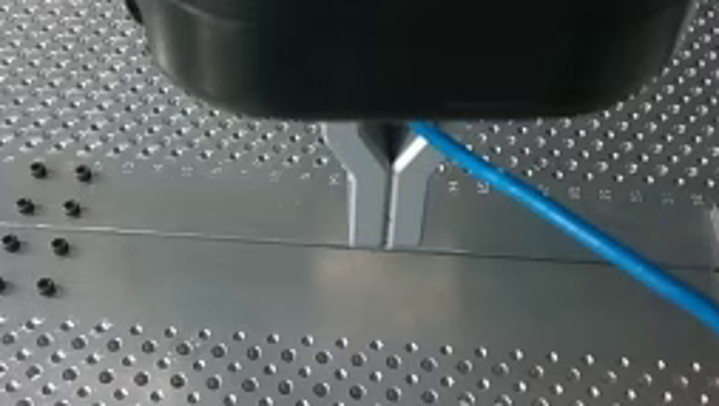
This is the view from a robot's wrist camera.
Input: What distance is pixel column 635, row 225 from the camera at in inches?
Output: around 22.3 in
Input: Estimate depth: pixel column 439, row 367. Use inches.
Output: around 19.4 in
Input: Could you tell me how far apart pixel column 507, row 228 and pixel column 44, row 370 really are in inches?
Output: around 11.5 in
Input: Is it more than 37 in from the camera to pixel column 473, row 231?
Output: no
Input: What is the depth value of pixel column 703, row 262 in inches?
Output: around 21.7 in
Input: Looking at this photo, what's the depth of pixel column 507, row 228 in inches?
Output: around 22.0 in
Input: Give the 3D distance separating pixel column 703, row 262 and pixel column 635, row 225. Use inches.
Output: around 1.8 in
Input: Report the depth value at pixel column 44, row 370. Use inches.
Output: around 18.8 in
